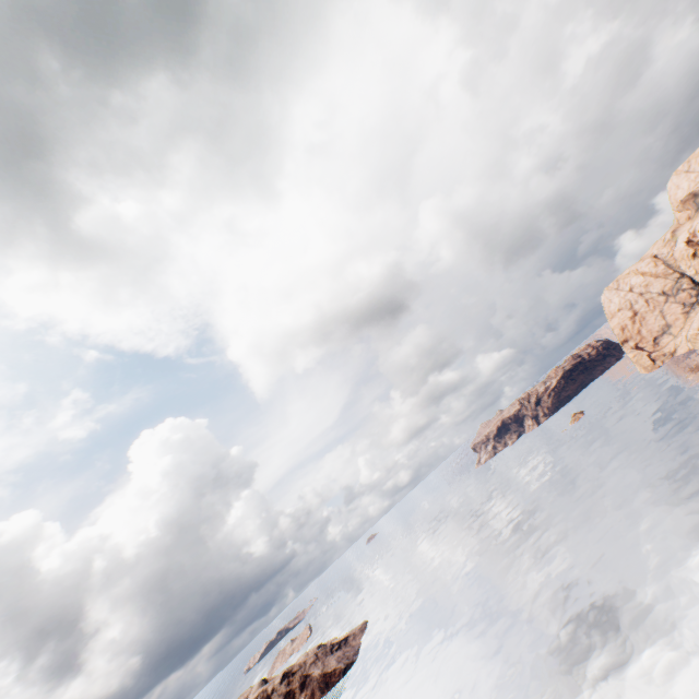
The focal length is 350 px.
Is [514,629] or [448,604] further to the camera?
[448,604]

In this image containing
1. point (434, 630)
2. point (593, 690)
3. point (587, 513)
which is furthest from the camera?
point (434, 630)

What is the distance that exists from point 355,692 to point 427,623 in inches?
847

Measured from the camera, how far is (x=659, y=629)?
35906 millimetres

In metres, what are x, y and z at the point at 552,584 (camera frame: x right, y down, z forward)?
(32.50, 37.75, 56.06)

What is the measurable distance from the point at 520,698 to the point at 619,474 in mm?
46684

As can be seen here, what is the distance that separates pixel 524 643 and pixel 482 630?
42.8 feet

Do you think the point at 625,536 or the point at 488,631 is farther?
the point at 488,631

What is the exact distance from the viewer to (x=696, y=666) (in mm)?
30438

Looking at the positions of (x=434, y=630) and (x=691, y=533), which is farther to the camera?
(x=434, y=630)

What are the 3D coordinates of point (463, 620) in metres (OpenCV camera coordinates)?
(22.17, 52.71, 67.88)

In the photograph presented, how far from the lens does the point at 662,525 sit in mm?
48344

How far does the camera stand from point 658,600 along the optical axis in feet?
128

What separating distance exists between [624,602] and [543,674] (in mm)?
13102

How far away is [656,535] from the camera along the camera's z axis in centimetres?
4753

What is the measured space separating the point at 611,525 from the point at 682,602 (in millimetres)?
22654

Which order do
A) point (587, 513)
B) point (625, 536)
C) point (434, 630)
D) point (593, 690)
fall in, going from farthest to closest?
point (434, 630) → point (587, 513) → point (625, 536) → point (593, 690)

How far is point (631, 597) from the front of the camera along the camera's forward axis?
41875 mm

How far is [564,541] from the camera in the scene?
212 ft

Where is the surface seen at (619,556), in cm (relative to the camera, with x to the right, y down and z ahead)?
(3841, 2941, 4966)

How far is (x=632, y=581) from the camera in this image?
43906mm

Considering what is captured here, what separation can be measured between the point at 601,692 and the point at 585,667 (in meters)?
3.91

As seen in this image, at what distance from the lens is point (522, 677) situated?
4438 cm
